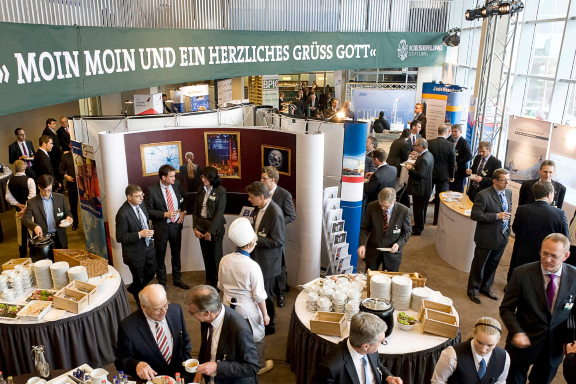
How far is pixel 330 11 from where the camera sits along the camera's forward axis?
11976mm

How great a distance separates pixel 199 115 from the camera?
715 centimetres

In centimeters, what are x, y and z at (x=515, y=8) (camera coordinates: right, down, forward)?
(409, -329, 929)

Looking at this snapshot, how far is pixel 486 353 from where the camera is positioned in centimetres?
302

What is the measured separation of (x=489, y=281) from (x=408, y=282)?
278cm

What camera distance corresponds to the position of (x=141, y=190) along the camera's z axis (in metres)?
5.73

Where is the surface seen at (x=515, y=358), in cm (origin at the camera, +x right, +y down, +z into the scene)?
(177, 131, 379)

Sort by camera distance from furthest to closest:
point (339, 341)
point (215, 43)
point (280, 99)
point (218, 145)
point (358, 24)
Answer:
point (280, 99)
point (358, 24)
point (215, 43)
point (218, 145)
point (339, 341)

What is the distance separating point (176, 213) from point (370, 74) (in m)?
16.6

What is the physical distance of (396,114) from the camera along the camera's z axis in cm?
1698

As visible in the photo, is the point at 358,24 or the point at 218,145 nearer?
the point at 218,145

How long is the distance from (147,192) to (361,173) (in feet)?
9.19

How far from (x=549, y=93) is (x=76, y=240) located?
9794mm

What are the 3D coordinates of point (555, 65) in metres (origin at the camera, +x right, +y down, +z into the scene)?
(5.09, -2.39, 9.81)

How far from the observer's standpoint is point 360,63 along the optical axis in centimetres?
1272

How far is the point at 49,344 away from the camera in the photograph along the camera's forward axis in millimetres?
3850

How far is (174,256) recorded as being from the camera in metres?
6.41

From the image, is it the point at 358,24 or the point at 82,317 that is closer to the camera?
the point at 82,317

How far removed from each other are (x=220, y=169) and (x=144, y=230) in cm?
161

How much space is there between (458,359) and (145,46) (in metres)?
5.81

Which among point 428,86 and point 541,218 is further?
point 428,86

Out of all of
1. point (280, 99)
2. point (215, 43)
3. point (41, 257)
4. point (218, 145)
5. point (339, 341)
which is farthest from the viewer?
point (280, 99)

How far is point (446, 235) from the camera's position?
25.0 feet
